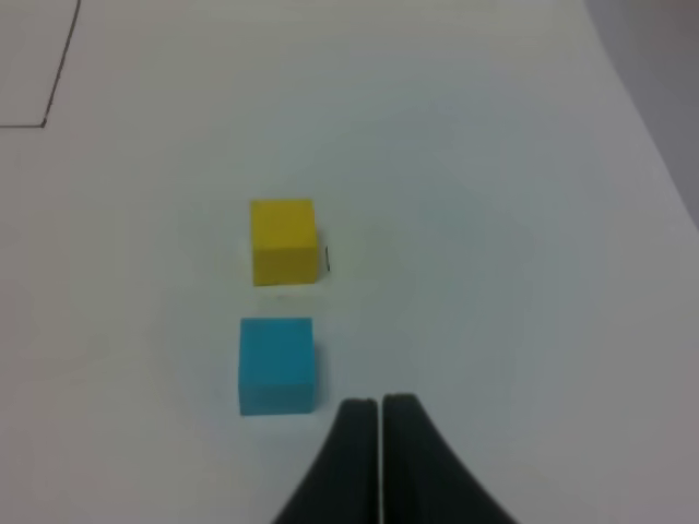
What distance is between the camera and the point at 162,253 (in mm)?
422

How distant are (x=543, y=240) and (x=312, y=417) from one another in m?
0.21

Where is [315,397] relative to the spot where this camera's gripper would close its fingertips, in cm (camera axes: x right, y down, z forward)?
(-2.3, 4.3, 24.8)

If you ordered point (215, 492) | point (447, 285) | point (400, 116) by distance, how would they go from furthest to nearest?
point (400, 116)
point (447, 285)
point (215, 492)

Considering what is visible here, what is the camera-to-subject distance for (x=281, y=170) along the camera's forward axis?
476 millimetres

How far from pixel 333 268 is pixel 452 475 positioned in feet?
1.11

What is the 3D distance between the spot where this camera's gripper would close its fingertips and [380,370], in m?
0.26

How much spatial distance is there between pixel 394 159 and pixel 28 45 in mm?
312

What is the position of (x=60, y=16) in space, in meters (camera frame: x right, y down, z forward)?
(-0.243, -0.212, 0.564)

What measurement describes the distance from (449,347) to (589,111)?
0.886 feet

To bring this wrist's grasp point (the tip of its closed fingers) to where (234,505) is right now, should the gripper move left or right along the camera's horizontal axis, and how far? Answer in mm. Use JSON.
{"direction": "left", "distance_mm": 60}

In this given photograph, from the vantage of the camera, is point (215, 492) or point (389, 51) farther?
point (389, 51)

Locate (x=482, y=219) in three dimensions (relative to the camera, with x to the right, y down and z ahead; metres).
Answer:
(0.095, -0.033, 0.462)

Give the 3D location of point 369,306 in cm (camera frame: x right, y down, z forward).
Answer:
(1.4, 2.5, 40.9)

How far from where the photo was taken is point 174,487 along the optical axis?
33.2 centimetres

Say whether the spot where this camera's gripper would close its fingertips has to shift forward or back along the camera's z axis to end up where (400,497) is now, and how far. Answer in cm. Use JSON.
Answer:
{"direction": "back", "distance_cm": 2.8}

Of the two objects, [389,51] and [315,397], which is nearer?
[315,397]

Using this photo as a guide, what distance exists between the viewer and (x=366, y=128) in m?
0.51

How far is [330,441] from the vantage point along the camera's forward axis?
0.323 ft

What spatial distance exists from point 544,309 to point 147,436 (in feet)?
0.81

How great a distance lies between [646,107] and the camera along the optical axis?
1.797ft

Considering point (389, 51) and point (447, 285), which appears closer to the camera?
point (447, 285)

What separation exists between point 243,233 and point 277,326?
107 mm

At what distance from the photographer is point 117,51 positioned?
54.5cm

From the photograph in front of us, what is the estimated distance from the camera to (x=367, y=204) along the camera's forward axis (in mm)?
463

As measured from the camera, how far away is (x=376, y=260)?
432 millimetres

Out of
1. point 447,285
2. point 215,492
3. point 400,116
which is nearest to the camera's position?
point 215,492
